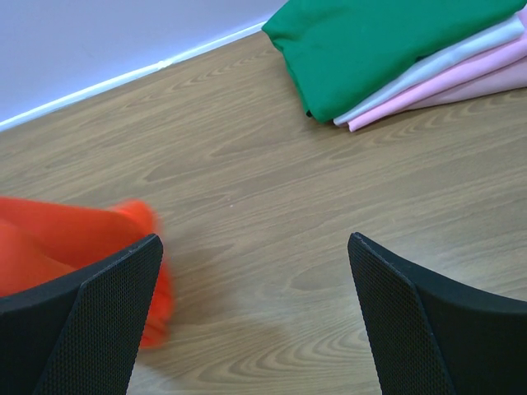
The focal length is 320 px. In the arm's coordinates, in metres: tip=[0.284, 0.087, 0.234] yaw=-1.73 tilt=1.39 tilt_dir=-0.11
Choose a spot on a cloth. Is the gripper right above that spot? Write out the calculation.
Cloth: at (344, 48)
Going straight down, the gripper lands at: (321, 317)
Offset right in the image ≈ 0.069 m
Offset up in the image ≈ 0.289 m
Image right, in the arm's axes = (cos(yaw), sin(yaw)) = (cos(-1.73), sin(-1.73)) = (-0.159, -0.987)
Image up, in the arm's axes = (-sin(yaw), cos(yaw)) = (0.987, -0.159)
Move = offset right × image right + offset up × image up = 0.069 × (-0.159, -0.987) + 0.289 × (0.987, -0.159) = (0.274, -0.114) m
Target = tip + move = (0.284, 0.087) + (0.274, -0.114) = (0.558, -0.027) m
Distance to move = √(0.274² + (-0.114)²) = 0.297 m
Lined up (within 0.02 m)? 0.297 ≥ 0.02, so no
